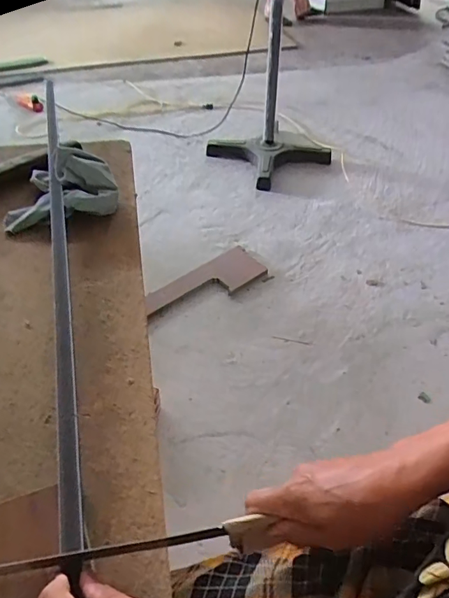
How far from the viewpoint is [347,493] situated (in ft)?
1.12

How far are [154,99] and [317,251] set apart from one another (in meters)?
1.04

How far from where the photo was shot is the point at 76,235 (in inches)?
25.58

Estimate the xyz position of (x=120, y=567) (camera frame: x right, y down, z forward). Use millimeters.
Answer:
(-82, 213, 375)

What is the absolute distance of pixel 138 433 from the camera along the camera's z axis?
46.1 centimetres

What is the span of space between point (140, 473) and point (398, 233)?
1351mm

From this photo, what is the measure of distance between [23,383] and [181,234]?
104.1 cm

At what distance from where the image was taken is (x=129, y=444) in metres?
0.45

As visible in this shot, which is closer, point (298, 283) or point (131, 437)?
point (131, 437)

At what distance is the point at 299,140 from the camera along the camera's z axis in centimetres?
195.9

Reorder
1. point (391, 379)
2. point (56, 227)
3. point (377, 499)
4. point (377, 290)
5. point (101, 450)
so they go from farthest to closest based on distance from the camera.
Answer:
1. point (377, 290)
2. point (391, 379)
3. point (56, 227)
4. point (101, 450)
5. point (377, 499)

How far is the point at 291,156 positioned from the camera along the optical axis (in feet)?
5.70

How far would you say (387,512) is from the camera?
0.34 m

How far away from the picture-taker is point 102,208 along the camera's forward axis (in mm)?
682

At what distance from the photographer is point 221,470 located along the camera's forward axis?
1002mm

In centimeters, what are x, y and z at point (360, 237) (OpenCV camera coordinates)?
(43.6, -19.9, 154.6)

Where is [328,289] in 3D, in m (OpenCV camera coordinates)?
(0.299, -0.027, 1.382)

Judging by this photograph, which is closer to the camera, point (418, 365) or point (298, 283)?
point (418, 365)

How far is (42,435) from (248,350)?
2.643 feet

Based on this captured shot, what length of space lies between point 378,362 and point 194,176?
0.92 metres

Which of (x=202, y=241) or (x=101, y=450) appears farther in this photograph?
(x=202, y=241)

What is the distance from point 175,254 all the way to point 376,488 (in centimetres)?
112.5

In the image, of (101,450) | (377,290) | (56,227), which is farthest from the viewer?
(377,290)
